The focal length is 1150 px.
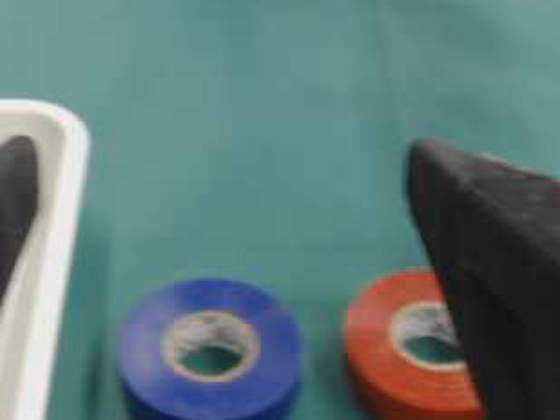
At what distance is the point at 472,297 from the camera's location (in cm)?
15.0

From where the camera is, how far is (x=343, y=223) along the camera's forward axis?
549 mm

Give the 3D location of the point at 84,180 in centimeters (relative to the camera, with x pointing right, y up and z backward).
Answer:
(-9.6, 1.4, -56.3)

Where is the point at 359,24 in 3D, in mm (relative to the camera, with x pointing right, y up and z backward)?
(47, 108, -672)

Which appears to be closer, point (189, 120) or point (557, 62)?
point (189, 120)

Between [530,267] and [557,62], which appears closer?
[530,267]

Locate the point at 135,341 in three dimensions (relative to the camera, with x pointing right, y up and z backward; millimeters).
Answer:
(-59, -53, -470)

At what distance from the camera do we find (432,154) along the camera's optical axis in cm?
16.4

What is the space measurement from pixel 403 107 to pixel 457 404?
8.15 inches

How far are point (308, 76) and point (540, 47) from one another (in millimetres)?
138

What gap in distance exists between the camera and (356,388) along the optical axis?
47.2cm

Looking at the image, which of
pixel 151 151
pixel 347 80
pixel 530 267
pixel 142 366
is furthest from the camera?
pixel 347 80

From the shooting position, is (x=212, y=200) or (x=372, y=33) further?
(x=372, y=33)

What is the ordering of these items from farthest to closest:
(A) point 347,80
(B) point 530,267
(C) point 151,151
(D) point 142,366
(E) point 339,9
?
(E) point 339,9, (A) point 347,80, (C) point 151,151, (D) point 142,366, (B) point 530,267

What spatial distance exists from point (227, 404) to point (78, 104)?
0.22 m

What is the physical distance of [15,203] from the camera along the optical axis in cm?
15.3

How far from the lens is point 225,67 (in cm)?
63.4

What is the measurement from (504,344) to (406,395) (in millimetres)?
319

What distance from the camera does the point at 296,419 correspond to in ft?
1.53

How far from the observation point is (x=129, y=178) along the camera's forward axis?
565mm

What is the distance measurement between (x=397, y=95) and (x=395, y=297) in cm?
16.5

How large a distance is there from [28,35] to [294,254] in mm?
226

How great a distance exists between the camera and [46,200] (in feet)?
1.73
